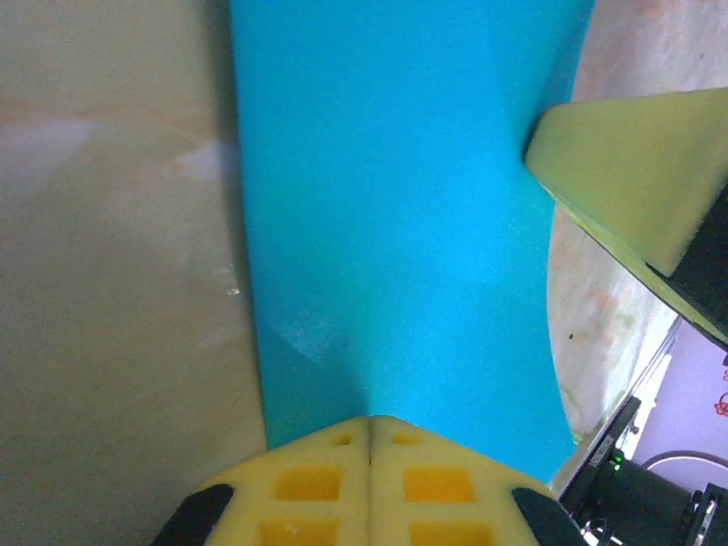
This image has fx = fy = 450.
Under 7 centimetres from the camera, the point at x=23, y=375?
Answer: Yes.
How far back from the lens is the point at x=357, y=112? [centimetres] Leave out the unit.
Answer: 6.4
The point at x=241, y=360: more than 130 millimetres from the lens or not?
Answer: No.
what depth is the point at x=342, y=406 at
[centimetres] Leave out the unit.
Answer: 8.4
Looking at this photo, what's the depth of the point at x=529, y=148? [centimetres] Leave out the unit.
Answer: 10.3
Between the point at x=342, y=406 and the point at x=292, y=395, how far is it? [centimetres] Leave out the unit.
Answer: 1.4
